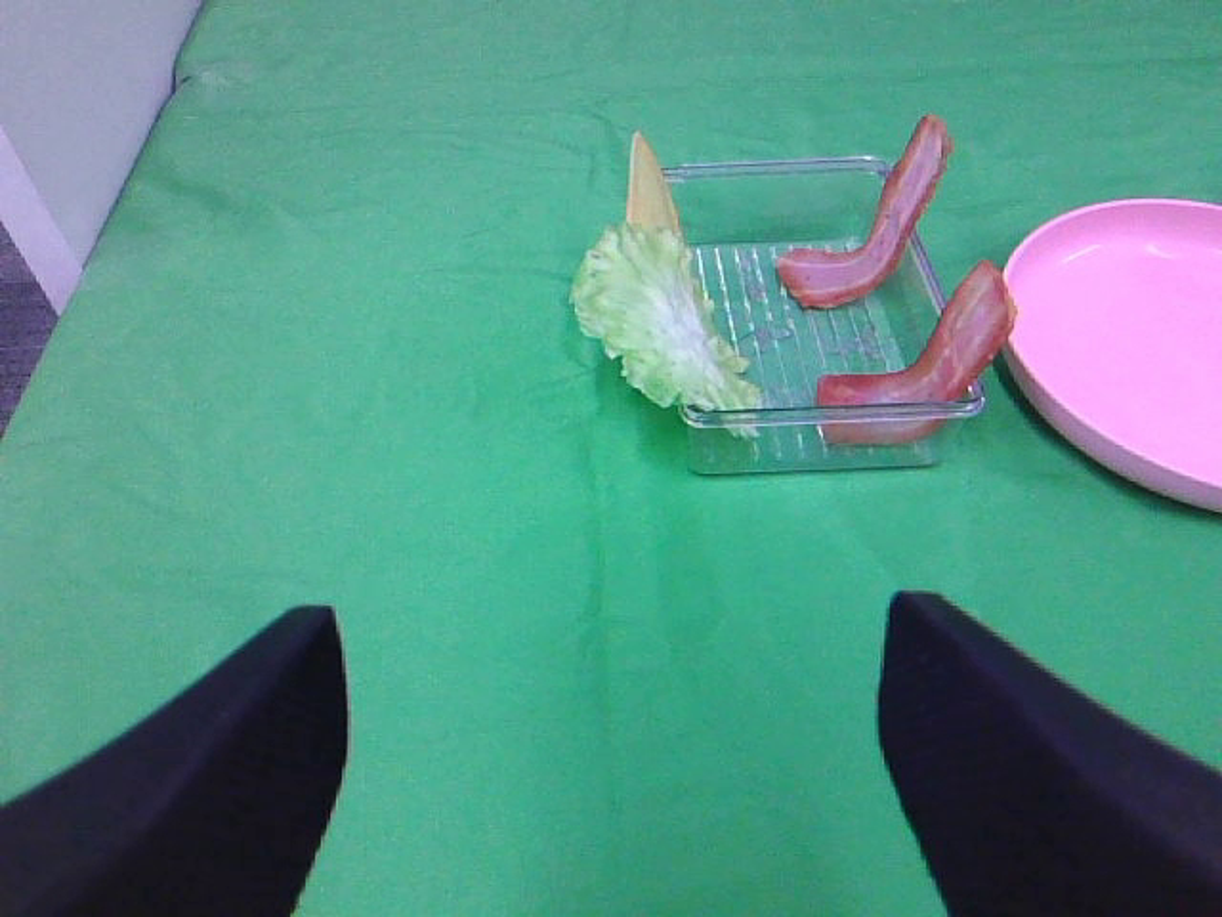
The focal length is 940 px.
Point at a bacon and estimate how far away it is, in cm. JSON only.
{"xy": [821, 277], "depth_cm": 53.1}
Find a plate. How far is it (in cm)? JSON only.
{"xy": [1114, 352], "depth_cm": 49.3}
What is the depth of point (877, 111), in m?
0.658
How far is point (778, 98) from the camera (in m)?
0.672
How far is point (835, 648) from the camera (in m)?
0.389
